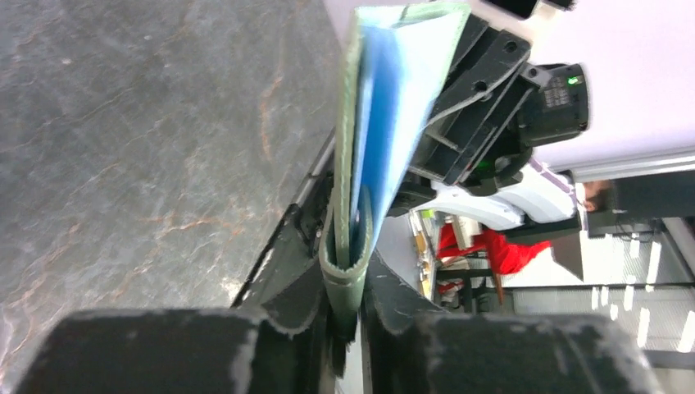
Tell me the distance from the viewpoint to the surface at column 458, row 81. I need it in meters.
approx. 0.208 meters
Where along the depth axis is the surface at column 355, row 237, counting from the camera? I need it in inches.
approx. 3.6 inches
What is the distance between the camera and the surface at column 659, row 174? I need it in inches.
approx. 30.9 inches
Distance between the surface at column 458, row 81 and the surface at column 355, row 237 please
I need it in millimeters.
approx. 154 millimeters
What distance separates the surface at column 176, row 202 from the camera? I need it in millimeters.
approx. 289 millimeters
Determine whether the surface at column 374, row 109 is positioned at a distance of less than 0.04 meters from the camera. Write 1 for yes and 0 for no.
0
